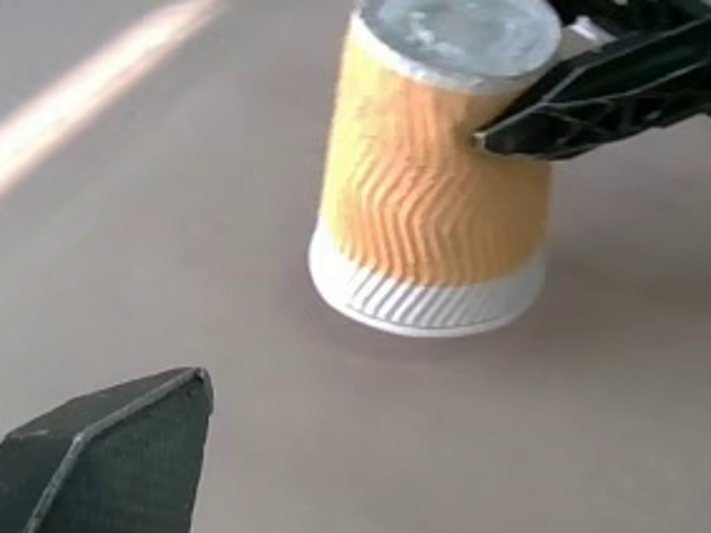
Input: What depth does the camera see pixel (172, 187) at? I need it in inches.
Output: Roughly 15.0 in
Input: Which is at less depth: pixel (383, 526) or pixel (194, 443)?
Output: Pixel (194, 443)
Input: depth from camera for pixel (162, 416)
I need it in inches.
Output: Roughly 3.5 in
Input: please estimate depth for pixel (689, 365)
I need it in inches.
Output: Roughly 12.2 in
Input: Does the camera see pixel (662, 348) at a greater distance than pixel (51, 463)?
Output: Yes
